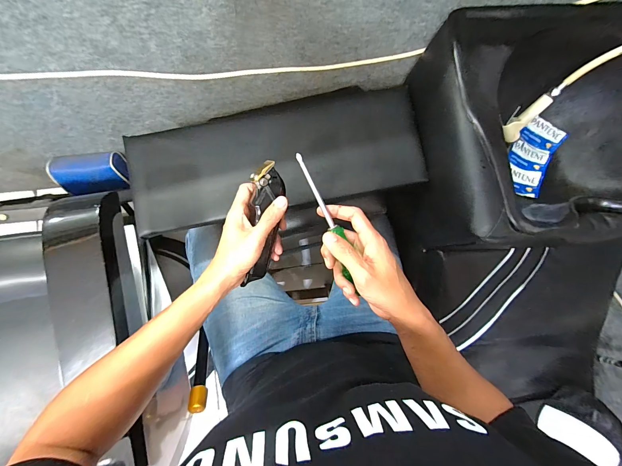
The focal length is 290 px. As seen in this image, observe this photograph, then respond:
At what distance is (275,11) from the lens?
469 millimetres

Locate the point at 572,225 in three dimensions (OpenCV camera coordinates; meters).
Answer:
(0.462, -0.014, 0.518)

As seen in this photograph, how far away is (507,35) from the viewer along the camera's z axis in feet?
1.873

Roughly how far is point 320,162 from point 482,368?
672 millimetres

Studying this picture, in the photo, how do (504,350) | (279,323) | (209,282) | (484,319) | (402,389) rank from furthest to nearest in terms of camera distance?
(504,350), (484,319), (279,323), (209,282), (402,389)

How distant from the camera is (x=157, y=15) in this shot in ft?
1.469

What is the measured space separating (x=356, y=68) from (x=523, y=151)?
43.9 cm

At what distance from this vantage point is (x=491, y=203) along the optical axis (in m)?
0.493

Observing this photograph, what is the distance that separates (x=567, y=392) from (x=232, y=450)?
0.874 meters

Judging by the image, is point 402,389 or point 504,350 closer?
point 402,389

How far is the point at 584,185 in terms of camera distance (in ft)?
2.146

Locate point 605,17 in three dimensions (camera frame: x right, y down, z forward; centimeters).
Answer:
(54.1, -39.7, 54.0)

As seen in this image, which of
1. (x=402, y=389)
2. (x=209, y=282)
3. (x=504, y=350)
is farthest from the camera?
(x=504, y=350)

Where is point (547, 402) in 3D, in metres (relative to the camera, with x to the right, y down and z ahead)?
(0.592, 0.424, 0.734)

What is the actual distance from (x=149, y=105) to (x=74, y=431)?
2.072 ft

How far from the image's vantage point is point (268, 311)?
0.618 metres

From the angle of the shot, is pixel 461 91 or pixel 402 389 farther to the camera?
pixel 461 91

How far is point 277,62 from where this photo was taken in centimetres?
58.5

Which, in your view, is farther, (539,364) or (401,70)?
(539,364)

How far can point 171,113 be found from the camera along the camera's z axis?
72.2 centimetres

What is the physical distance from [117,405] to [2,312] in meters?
0.441

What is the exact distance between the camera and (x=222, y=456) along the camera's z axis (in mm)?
245

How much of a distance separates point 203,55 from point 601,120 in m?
0.816
